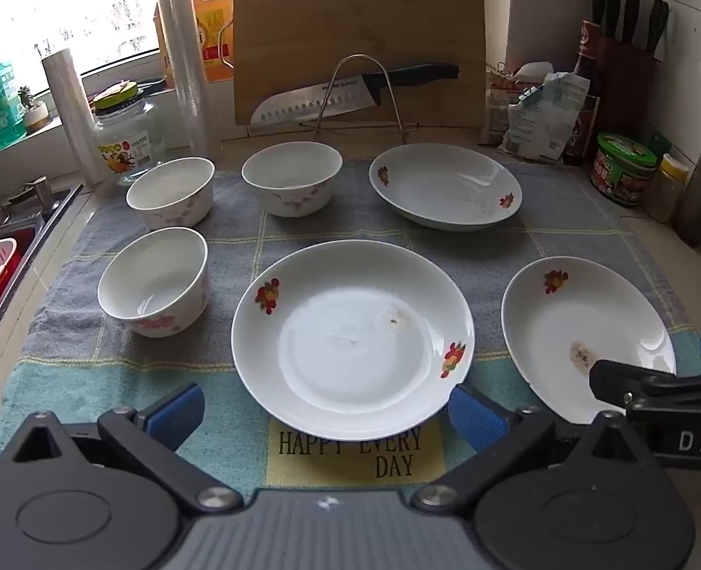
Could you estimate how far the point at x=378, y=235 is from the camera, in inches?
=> Approximately 15.3 inches.
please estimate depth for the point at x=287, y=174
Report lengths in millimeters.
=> Approximately 431 millimeters.
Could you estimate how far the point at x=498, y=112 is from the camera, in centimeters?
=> Approximately 49.3 centimeters.
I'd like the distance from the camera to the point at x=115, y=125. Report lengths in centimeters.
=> Approximately 42.9 centimeters.
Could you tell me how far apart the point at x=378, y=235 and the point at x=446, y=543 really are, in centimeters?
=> Approximately 35.4 centimeters.
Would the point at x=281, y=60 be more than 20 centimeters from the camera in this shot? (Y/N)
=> Y.
